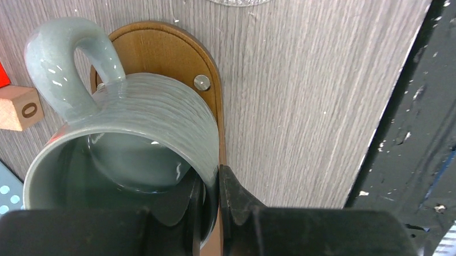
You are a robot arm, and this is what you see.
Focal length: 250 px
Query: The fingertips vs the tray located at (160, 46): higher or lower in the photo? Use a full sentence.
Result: In the photo, the fingertips appear lower than the tray located at (160, 46).
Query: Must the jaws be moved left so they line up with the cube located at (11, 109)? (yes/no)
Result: yes
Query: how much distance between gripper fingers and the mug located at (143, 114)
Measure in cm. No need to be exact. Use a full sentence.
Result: From the end effector fingertips to the mug located at (143, 114) it is 5 cm.
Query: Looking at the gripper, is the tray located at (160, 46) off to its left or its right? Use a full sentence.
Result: The tray located at (160, 46) is positioned to the gripper's left.
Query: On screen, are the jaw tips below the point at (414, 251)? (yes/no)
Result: No.
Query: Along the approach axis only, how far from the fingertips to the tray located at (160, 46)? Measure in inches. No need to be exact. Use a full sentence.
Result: The approach-axis offset between the TCP and the tray located at (160, 46) is 3 in.
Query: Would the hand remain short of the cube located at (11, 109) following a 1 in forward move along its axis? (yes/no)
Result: yes
